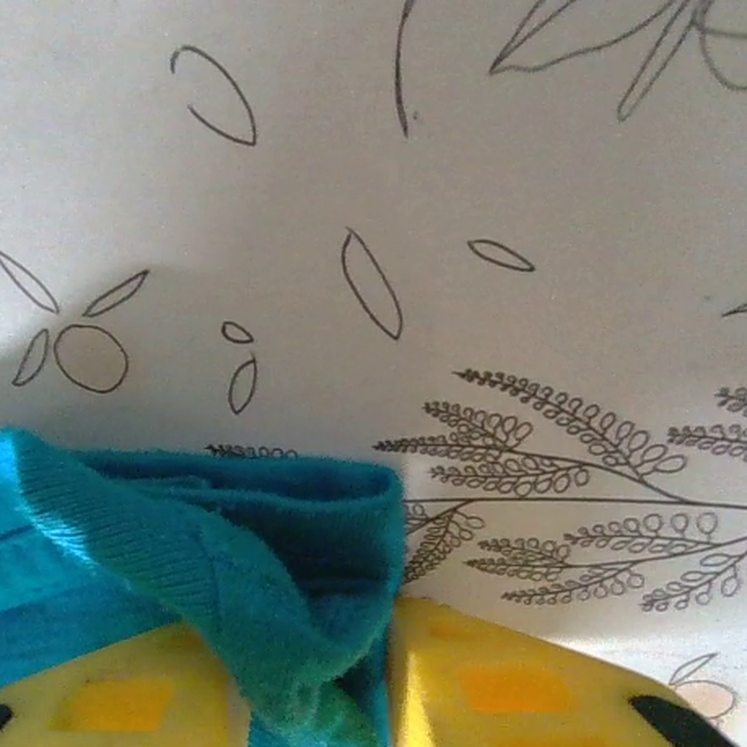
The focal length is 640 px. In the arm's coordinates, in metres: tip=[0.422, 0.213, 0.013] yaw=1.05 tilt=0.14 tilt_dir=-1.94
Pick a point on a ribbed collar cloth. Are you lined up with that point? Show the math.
Ribbed collar cloth: at (257, 604)
Spot straight below the gripper: (317, 632)
Error right in the picture ~ -0.005 m
Error up in the picture ~ 0.023 m
Picture right, in the arm's axes = (cos(yaw), sin(yaw)) = (cos(1.05), sin(1.05)) = (0.498, 0.867)
Picture up, in the arm's axes = (-sin(yaw), cos(yaw)) = (-0.867, 0.498)
Move = error right * picture right + error up * picture up = -0.005 * (0.498, 0.867) + 0.023 * (-0.867, 0.498) = (-0.022, 0.007) m
Goal = tip + move = (0.422, 0.213) + (-0.022, 0.007) = (0.400, 0.220) m
Length of the move = sqrt((-0.022)**2 + 0.007**2) = 0.023 m
Lined up (within 0.02 m)? 0.023 >= 0.02, so no
